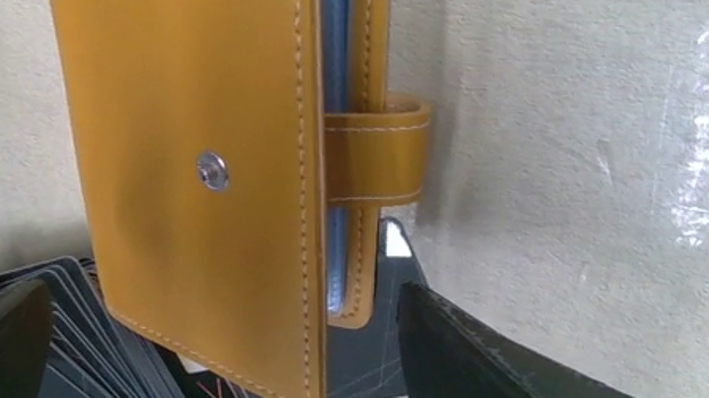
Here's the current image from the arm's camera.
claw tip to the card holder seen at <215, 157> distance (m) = 0.034
